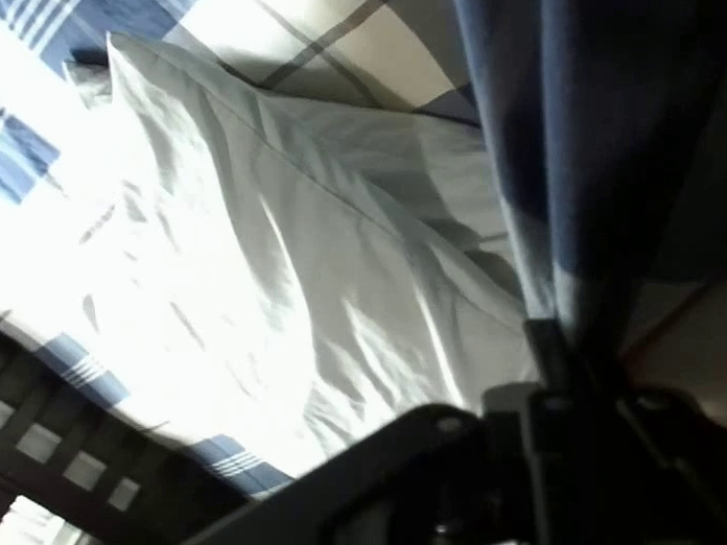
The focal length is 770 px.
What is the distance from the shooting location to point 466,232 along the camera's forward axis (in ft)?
1.667

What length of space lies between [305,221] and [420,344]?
0.104m

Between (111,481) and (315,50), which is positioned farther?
(111,481)

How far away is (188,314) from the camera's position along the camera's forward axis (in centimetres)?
57.6

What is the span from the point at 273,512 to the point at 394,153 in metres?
0.465

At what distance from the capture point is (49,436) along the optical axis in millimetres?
1568

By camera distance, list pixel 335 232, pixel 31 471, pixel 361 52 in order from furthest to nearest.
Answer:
pixel 31 471 → pixel 361 52 → pixel 335 232

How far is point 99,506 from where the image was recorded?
1.596m

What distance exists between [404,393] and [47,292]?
2.913ft

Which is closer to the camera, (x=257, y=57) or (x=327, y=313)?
(x=327, y=313)

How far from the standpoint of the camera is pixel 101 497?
5.265ft

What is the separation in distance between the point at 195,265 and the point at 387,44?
203 mm

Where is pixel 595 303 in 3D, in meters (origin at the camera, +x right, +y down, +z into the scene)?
(0.042, 0.006, 0.136)

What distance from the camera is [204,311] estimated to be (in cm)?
56.2

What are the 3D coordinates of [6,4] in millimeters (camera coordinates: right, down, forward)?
(-306, -231, 692)

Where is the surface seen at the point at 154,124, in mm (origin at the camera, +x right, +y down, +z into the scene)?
(-124, -88, 470)

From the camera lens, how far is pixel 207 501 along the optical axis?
171.8 cm

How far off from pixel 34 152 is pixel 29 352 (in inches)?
30.81

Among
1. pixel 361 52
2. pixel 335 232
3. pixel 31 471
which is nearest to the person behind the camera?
pixel 335 232

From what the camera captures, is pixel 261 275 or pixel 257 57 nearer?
pixel 261 275

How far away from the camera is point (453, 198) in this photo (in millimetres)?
518

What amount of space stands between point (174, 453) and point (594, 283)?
1.666m

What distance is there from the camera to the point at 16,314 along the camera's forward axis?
4.472 ft
